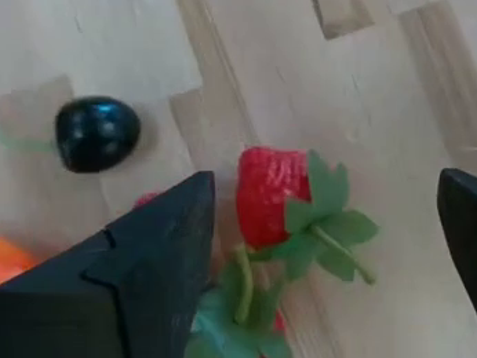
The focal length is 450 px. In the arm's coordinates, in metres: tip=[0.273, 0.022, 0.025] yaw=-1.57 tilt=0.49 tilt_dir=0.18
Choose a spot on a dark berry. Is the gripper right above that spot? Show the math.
Dark berry: at (98, 134)
Going straight down, the gripper lands at: (339, 192)
Gap right in the image ≈ -0.071 m
Gap up in the image ≈ 0.017 m
Image right, in the arm's axes = (cos(yaw), sin(yaw)) = (cos(-1.57), sin(-1.57)) = (0.001, -1.000)
Image up, in the arm's axes = (-sin(yaw), cos(yaw)) = (1.000, 0.001)
Move = gap right * image right + gap up * image up = -0.071 * (0.001, -1.000) + 0.017 * (1.000, 0.001) = (0.017, 0.071) m
Goal = tip + move = (0.273, 0.022) + (0.017, 0.071) = (0.290, 0.093) m
Length of the move = sqrt(0.017^2 + 0.071^2) = 0.073 m
Lined up (within 0.02 m)? 0.073 >= 0.02, so no
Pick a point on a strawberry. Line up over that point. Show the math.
Strawberry: at (275, 193)
Going straight down, the gripper lands at: (339, 192)
Gap right in the image ≈ -0.018 m
Gap up in the image ≈ 0.000 m
Image right, in the arm's axes = (cos(yaw), sin(yaw)) = (cos(-1.57), sin(-1.57)) = (0.001, -1.000)
Image up, in the arm's axes = (-sin(yaw), cos(yaw)) = (1.000, 0.001)
Move = gap right * image right + gap up * image up = -0.018 * (0.001, -1.000) + 0.000 * (1.000, 0.001) = (0.000, 0.018) m
Goal = tip + move = (0.273, 0.022) + (0.000, 0.018) = (0.273, 0.040) m
Length of the move = sqrt(0.000^2 + 0.018^2) = 0.018 m
Lined up before moving (within 0.02 m)? 0.018 < 0.02, so yes
